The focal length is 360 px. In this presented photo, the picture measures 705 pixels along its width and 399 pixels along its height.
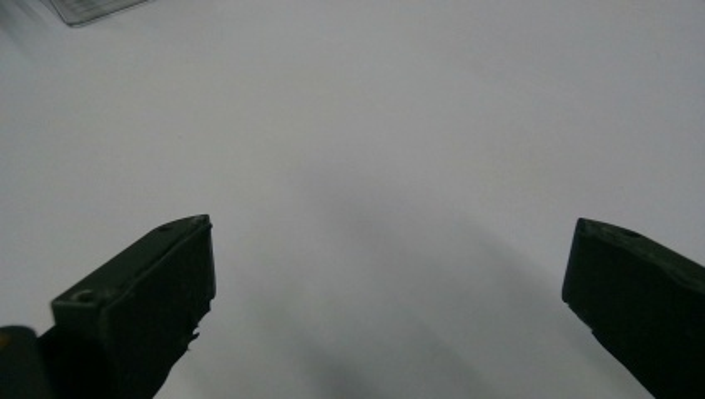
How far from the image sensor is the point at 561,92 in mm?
214

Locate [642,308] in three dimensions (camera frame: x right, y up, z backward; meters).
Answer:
(0.057, -0.022, -0.071)

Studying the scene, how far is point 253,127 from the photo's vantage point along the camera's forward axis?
0.659ft

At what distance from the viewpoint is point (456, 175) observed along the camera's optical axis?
17.7cm

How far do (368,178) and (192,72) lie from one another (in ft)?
0.479

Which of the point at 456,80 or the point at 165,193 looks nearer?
the point at 165,193

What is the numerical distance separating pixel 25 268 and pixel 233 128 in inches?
4.35

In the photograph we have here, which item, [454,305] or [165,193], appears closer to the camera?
[454,305]

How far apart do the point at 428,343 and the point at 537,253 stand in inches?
2.42

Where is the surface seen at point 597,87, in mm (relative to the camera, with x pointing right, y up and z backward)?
(148, 68, -217)

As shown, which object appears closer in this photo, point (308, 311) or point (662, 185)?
point (308, 311)

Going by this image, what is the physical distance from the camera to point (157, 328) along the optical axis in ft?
0.219

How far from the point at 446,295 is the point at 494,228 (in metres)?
0.039

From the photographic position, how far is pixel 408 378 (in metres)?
0.122

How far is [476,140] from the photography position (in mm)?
191

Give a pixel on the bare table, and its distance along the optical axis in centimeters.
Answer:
[374,167], 18.1 centimeters

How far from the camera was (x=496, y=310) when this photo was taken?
13.6 cm

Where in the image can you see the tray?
[92, 7]

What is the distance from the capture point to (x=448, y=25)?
0.867ft
